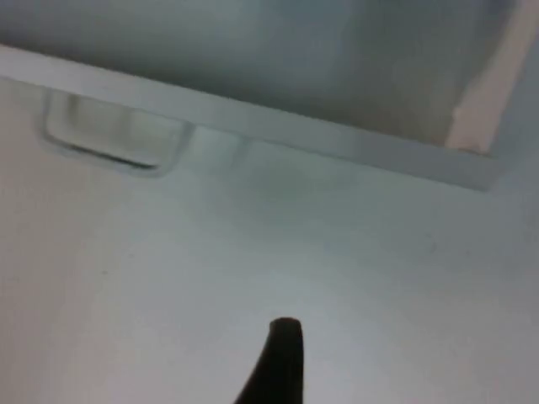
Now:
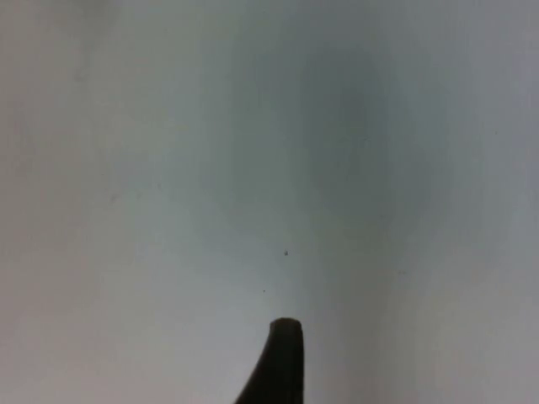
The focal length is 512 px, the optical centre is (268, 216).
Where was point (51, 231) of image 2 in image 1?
[353, 267]
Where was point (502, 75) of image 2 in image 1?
out of view
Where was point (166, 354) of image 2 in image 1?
out of view
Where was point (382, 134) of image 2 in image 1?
out of view
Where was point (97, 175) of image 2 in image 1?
[428, 217]
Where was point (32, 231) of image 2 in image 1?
[330, 260]
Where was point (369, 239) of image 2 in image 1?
out of view
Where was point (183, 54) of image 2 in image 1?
out of view
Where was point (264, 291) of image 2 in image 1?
out of view
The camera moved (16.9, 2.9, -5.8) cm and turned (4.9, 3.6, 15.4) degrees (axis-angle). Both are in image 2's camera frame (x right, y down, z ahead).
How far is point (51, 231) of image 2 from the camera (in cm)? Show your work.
Match in image 1: (353, 267)
Lens distortion: small
With the camera's turn undone = (353, 267) rotated by (-4.9, -3.6, -15.4) degrees = (338, 290)
Parallax in x = 338 - 51 = 287 px
Pixels from centre = 338 - 268 = 70 px
Depth = (focal length × move right - pixels from centre × move ahead) / parallax = (512 × 16.9 - 70 × (-5.8)) / 287 = (8652.8 - (-406)) / 287 = 9058.8 / 287 = 31.6 cm
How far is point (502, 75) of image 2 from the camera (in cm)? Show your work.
Match in image 1: out of view, so can't triangulate
Estimated depth ≈ 31.3 cm
